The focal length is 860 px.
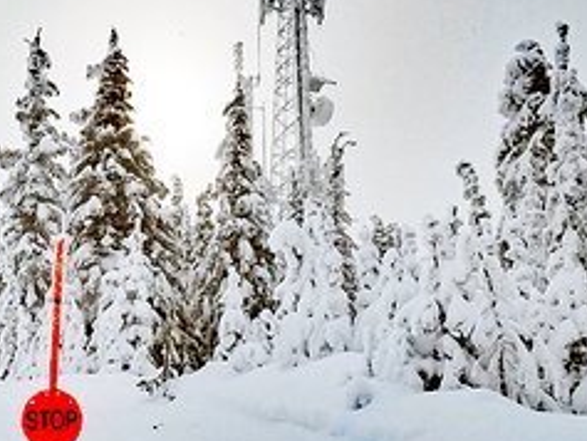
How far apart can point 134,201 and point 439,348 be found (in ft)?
64.8

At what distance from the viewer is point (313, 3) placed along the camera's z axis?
45.8 meters

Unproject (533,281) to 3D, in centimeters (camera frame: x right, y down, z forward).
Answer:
(530, 148, 2125)

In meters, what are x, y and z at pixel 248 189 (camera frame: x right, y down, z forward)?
(-1.94, -1.19, 35.30)

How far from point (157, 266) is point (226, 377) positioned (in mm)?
10192

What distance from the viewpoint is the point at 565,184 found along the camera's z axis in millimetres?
21905

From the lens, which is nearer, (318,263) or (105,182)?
(318,263)

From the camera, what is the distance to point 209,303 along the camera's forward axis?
36763 mm

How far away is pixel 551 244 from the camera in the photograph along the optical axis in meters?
22.2

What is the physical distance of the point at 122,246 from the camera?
103ft

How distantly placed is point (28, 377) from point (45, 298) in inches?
131

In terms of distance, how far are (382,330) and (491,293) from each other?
6.30ft

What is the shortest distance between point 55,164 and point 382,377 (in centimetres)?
2237

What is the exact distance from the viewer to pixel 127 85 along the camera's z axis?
33.3 metres

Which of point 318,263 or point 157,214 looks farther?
point 157,214

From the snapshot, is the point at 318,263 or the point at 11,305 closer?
the point at 318,263

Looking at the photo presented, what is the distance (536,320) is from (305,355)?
26.7ft

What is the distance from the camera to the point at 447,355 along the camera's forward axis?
13966mm

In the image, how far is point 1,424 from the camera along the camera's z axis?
16.9 meters

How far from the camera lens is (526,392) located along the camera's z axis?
13899 millimetres

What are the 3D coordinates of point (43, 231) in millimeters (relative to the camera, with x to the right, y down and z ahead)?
(-9609, 371, 32179)
